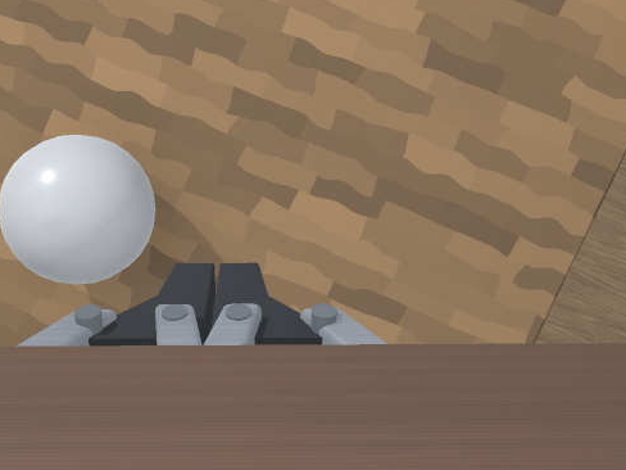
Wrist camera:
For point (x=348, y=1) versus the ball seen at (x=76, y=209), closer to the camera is the ball seen at (x=76, y=209).
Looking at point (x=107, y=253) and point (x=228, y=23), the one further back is point (x=228, y=23).
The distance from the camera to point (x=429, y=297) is 301 mm.
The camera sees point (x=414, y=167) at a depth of 292 mm.
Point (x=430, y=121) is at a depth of 290 mm.
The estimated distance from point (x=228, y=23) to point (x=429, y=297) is 168 mm.
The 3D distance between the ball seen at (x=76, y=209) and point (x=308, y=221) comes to 114 mm.
